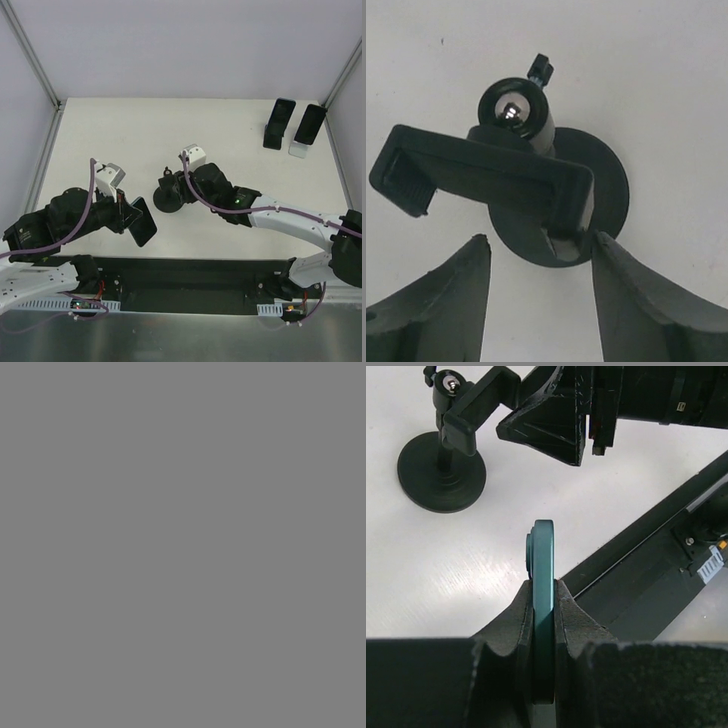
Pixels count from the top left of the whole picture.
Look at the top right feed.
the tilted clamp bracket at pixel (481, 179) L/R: left
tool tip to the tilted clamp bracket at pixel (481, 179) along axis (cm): 0.7
